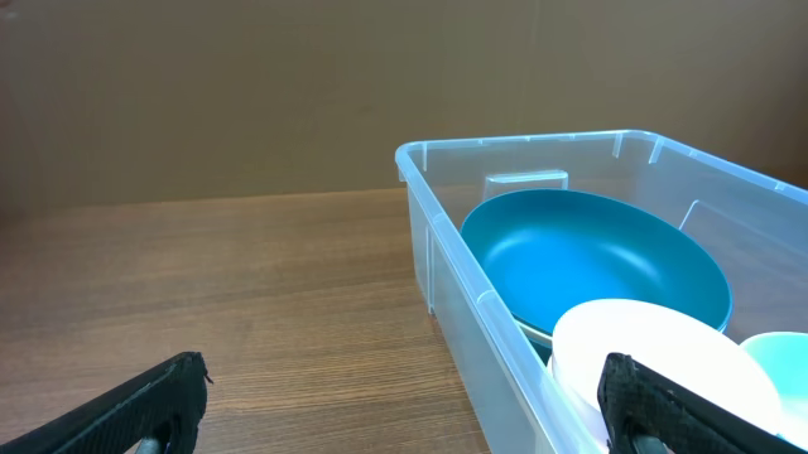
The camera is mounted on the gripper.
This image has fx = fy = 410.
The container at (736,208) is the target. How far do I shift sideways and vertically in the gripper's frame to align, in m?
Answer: To line the gripper up with the container at (736,208) in its own frame, it should move 0.272 m to the right and 0.060 m down.
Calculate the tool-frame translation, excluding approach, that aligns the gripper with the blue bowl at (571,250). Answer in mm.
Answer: To center the blue bowl at (571,250) on the tool axis, the gripper moves 161 mm to the right and 123 mm down.
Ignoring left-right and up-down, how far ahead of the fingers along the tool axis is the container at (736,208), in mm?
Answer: Around 237 mm forward.
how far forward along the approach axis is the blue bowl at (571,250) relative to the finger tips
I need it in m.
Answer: Approx. 0.278 m.
